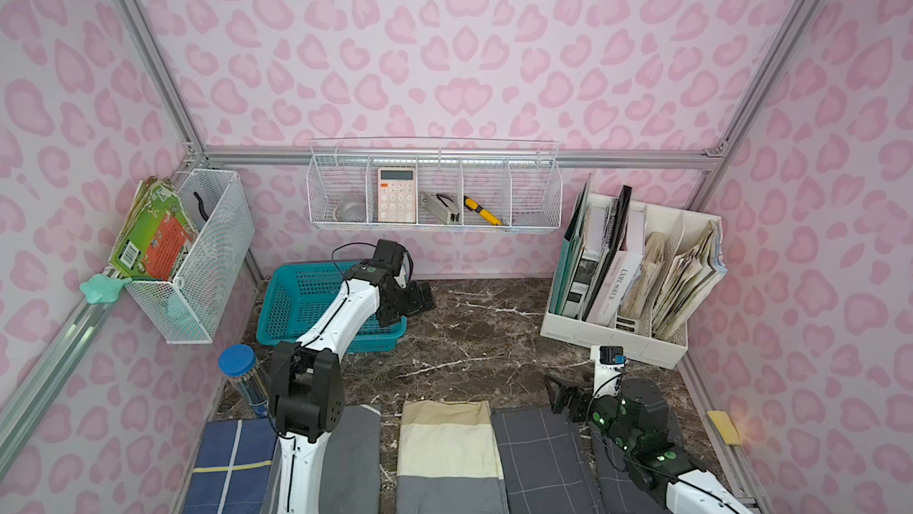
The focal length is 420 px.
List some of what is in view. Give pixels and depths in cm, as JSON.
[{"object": "grey stapler", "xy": [444, 211], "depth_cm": 91.3}, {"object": "pink white book", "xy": [608, 301], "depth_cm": 101.0}, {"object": "white file organizer", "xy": [631, 277], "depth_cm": 94.8}, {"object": "yellow utility knife", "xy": [490, 218], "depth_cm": 99.0}, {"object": "metal tape roll", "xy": [354, 213], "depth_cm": 98.7}, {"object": "green folder", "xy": [570, 251], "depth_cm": 89.4}]
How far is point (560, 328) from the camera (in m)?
1.033
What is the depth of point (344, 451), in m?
0.893
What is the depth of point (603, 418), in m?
0.707
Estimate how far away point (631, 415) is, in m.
0.633
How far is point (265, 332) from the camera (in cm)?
100.2
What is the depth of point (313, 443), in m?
0.606
